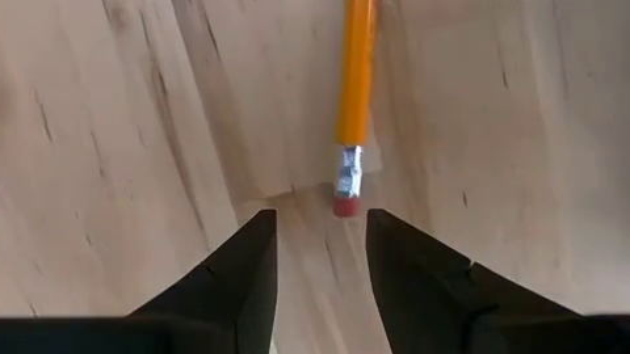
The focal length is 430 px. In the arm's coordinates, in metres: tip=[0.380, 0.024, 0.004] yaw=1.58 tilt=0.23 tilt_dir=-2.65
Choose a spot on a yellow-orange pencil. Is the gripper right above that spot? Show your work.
Yellow-orange pencil: at (351, 159)
Where the gripper would land: (329, 212)
Gap right in the picture ≈ 0.006 m
Gap up in the picture ≈ 0.016 m
Picture right, in the arm's axes = (cos(yaw), sin(yaw)) = (cos(1.58), sin(1.58)) = (-0.009, 1.000)
Picture up, in the arm's axes = (-sin(yaw), cos(yaw)) = (-1.000, -0.009)
Move = gap right × picture right + gap up × picture up = 0.006 × (-0.009, 1.000) + 0.016 × (-1.000, -0.009) = (-0.016, 0.006) m
Target = tip + move = (0.380, 0.024) + (-0.016, 0.006) = (0.364, 0.030) m
Distance to move = √((-0.016)² + 0.006²) = 0.017 m
Lined up (within 0.02 m)? 0.017 < 0.02, so yes
